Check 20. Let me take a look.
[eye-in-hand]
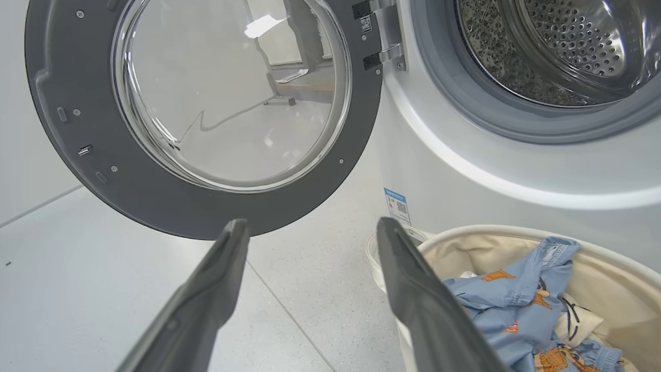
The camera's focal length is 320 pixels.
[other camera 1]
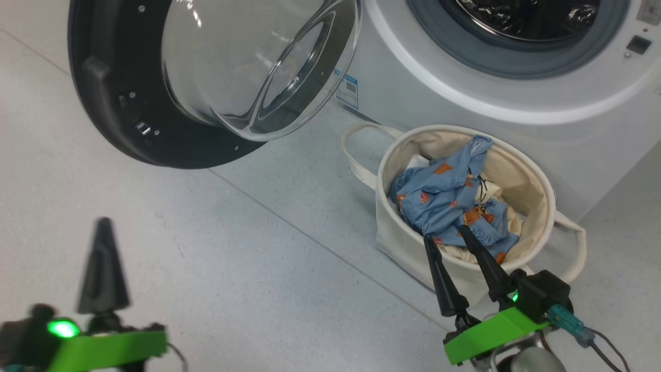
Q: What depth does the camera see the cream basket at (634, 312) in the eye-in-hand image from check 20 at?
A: 0.364 m
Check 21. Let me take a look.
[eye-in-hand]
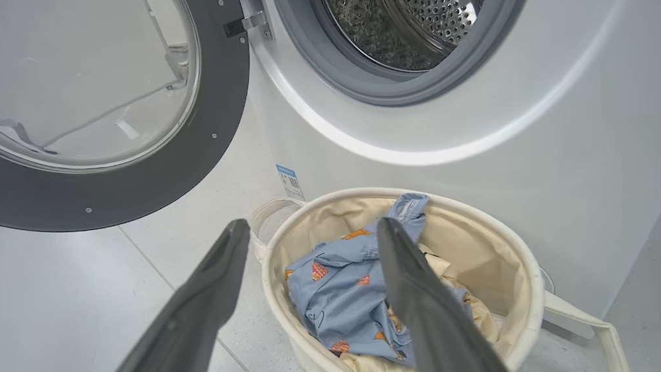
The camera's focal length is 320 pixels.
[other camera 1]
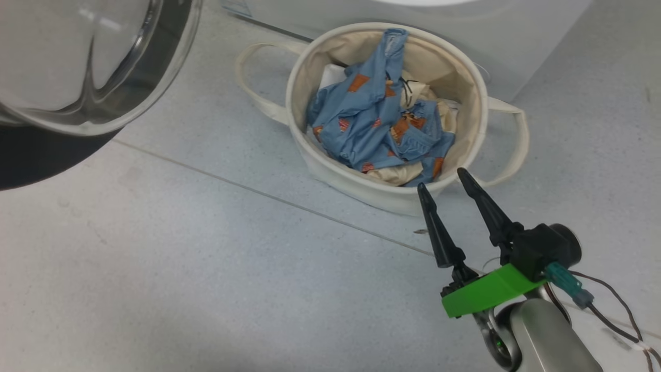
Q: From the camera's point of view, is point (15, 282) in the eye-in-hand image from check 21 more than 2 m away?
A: No
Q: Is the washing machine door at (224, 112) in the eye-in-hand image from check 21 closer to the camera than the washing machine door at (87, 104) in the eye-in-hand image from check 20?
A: No
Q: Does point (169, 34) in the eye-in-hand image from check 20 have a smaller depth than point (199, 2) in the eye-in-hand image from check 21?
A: Yes
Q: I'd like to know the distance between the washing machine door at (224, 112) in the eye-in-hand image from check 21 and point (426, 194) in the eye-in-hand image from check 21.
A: 0.328 m
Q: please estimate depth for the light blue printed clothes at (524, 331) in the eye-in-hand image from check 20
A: 0.331 m
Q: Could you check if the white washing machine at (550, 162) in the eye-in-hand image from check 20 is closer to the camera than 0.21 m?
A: No
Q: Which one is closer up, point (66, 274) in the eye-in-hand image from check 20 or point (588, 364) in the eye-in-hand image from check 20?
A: Point (588, 364) in the eye-in-hand image from check 20
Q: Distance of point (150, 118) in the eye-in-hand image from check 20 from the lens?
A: 0.380 m
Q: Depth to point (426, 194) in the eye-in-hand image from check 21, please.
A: 0.435 m
